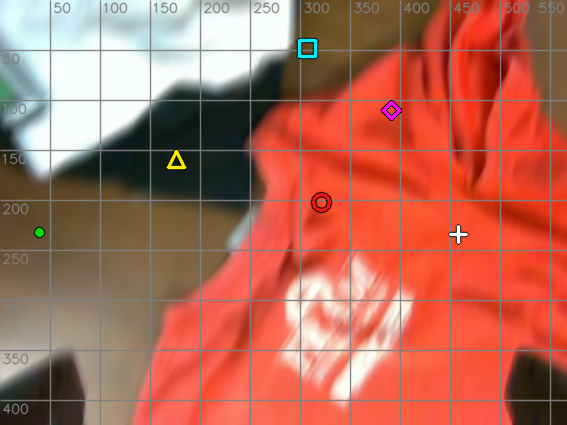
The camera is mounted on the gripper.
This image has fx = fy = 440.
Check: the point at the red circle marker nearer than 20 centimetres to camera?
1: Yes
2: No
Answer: 2
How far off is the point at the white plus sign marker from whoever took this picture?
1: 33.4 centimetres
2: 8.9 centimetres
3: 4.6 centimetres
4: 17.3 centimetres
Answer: 1
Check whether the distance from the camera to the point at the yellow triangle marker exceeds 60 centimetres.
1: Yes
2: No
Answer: 2
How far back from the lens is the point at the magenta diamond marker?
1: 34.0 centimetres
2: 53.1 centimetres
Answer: 1
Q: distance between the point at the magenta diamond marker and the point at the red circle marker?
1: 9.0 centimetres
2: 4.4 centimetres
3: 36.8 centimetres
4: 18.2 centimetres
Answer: 1
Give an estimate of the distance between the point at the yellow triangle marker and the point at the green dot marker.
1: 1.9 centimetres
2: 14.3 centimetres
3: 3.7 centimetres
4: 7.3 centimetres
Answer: 2
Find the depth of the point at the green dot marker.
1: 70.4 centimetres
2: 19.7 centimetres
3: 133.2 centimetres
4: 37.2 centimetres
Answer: 4
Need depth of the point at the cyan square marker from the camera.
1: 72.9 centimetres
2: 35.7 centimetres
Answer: 2
